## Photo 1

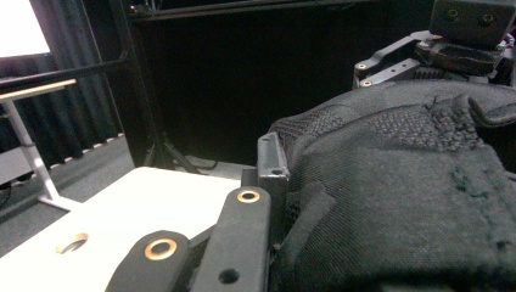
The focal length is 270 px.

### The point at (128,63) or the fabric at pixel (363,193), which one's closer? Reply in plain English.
The fabric at pixel (363,193), it seems.

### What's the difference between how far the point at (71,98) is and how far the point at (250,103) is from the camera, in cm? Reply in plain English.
Roughly 81 centimetres farther from the camera.

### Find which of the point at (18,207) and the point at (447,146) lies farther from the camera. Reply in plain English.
The point at (18,207), by depth.

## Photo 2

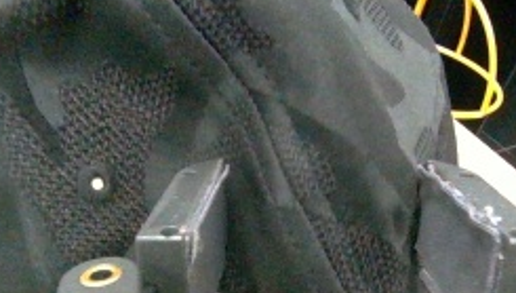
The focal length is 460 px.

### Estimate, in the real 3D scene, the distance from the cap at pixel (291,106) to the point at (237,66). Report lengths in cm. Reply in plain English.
~2 centimetres

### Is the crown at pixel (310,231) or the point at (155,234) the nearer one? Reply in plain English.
The point at (155,234), I think.

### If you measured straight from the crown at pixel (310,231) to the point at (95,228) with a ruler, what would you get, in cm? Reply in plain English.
Straight line: 5 centimetres.

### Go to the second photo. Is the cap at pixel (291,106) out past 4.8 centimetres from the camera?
yes

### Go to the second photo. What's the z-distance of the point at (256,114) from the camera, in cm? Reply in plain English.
About 11 centimetres from the camera.

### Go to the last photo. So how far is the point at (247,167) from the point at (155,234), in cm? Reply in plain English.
I get 3 centimetres.

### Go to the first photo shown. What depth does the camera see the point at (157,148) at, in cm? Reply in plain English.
Estimated at 154 centimetres.

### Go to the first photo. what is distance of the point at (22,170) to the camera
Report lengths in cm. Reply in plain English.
Close to 148 centimetres.

